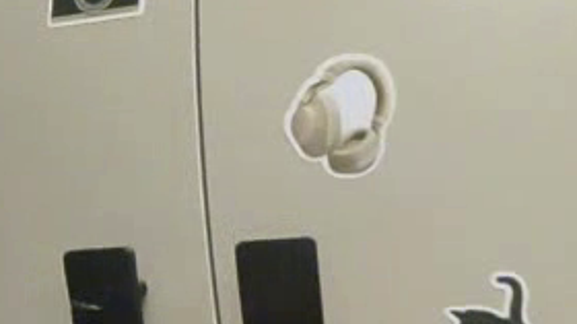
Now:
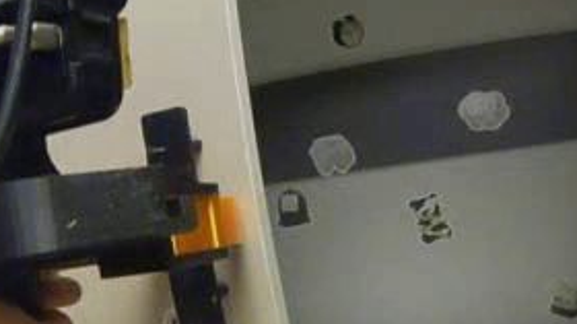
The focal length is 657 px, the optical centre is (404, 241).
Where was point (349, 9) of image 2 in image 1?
hidden
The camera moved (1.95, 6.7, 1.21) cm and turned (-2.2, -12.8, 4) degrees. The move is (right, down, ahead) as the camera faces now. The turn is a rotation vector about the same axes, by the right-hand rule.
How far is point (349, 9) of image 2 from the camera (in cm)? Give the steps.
Same point in image 1: hidden, so can't triangulate
Depth ≈ 63.5 cm
